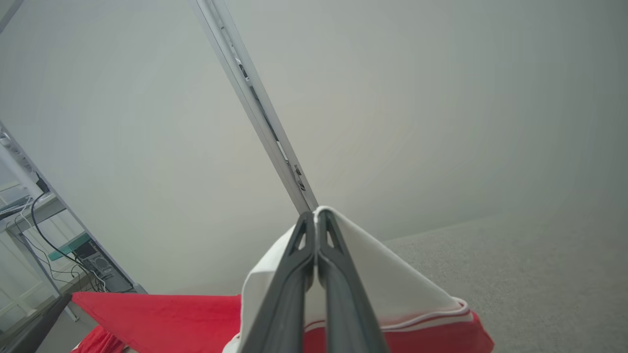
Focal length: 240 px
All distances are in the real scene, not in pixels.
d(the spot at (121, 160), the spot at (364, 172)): 0.805 m
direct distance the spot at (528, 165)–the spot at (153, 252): 1.278 m
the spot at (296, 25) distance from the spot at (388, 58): 0.220 m
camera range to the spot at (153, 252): 0.987 m
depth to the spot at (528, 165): 0.553 m
